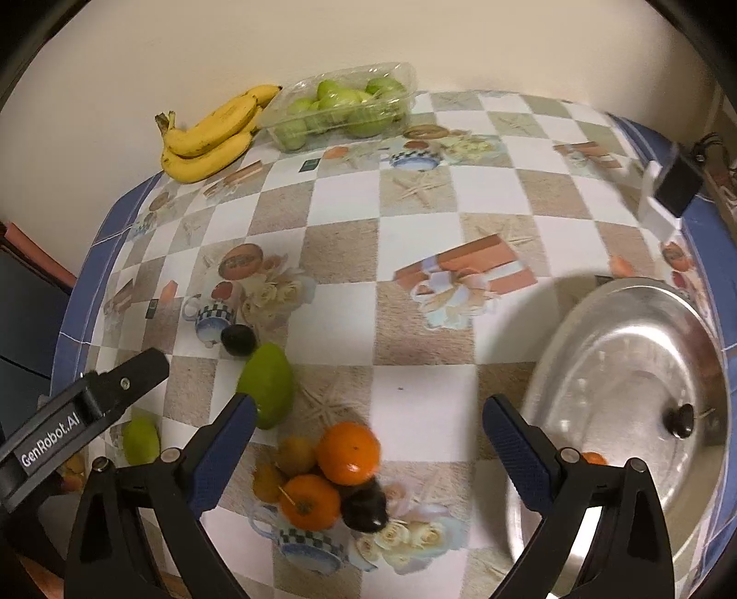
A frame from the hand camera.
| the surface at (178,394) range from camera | 21.2 centimetres |
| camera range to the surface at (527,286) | 18.1 centimetres |
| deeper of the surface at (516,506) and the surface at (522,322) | the surface at (522,322) |
